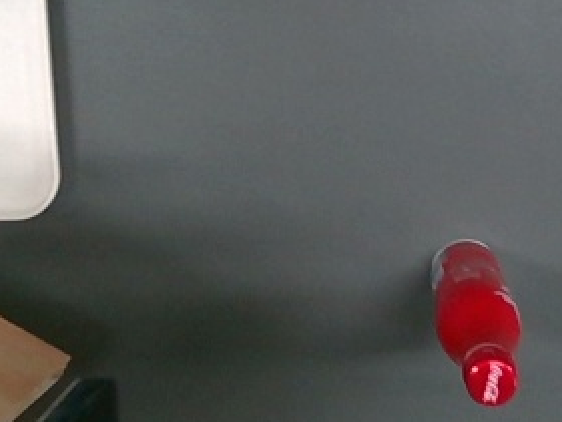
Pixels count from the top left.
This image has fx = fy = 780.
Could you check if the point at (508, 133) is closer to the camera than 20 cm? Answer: No.
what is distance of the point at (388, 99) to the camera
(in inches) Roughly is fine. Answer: About 22 in.
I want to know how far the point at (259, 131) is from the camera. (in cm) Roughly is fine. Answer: About 58 cm.
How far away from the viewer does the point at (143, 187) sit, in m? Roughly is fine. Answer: About 0.61 m.
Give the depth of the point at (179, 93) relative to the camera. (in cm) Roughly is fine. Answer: About 59 cm.
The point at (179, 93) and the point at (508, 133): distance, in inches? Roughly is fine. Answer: About 10 in.
